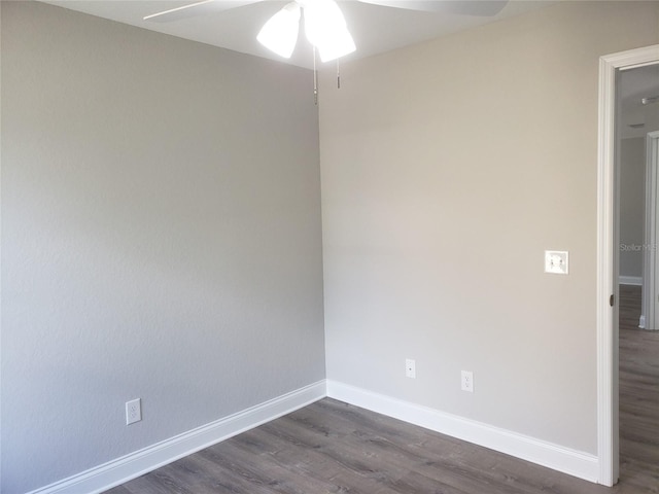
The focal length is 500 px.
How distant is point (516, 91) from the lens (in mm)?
2645

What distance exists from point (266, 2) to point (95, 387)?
2044 millimetres

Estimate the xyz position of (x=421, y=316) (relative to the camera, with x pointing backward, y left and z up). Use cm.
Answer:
(-313, -58, -43)

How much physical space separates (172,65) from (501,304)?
226 centimetres

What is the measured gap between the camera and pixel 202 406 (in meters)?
2.98

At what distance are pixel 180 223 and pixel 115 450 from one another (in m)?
1.24

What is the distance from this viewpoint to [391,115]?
3.20 meters

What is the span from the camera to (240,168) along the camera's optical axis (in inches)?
123

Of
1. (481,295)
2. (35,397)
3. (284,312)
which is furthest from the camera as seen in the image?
(284,312)

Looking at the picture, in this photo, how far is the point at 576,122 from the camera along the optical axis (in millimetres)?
2447

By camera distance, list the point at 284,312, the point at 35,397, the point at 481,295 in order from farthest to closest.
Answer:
the point at 284,312 → the point at 481,295 → the point at 35,397

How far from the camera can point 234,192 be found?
309 cm

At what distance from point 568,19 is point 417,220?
4.32 ft

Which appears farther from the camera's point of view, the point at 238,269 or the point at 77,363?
the point at 238,269

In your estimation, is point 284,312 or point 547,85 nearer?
point 547,85

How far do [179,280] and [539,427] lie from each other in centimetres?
213

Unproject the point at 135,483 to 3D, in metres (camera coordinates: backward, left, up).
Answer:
(-2.61, 1.01, -1.23)

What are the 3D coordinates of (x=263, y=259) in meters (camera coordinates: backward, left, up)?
(-3.28, 0.43, -0.08)

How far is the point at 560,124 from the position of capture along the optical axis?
2.50m

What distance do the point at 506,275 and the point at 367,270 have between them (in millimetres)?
974

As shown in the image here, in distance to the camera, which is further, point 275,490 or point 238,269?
point 238,269

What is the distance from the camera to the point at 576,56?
95.4 inches

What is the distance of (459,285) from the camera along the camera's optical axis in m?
2.94
